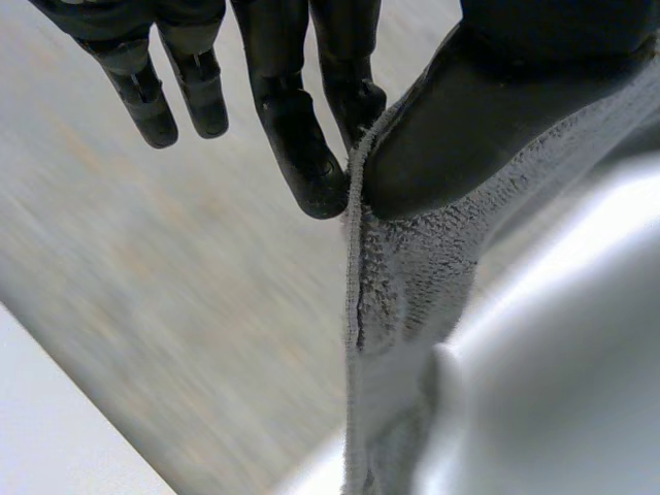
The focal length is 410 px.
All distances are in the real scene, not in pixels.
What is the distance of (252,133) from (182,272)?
0.788 ft

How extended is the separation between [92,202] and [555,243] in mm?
738

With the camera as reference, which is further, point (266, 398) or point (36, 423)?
point (266, 398)

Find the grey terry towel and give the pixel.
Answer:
(402, 290)

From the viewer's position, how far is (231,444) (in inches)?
24.23

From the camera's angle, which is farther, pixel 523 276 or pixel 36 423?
pixel 523 276

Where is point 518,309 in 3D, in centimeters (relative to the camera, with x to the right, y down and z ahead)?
(27.2, 8.6, 58.7)

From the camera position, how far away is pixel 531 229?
2.247ft

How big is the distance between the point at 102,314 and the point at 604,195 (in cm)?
83.0

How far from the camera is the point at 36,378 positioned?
1.758ft

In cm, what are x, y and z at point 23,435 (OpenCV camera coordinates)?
(-36.2, 21.8, 47.3)

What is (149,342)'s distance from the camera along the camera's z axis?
0.603 meters

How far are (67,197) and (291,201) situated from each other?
330 mm

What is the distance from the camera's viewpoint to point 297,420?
62.9 cm

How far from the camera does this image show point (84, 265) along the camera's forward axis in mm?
593

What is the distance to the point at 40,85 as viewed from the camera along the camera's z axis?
59.5 centimetres

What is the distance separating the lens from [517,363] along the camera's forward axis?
0.497m
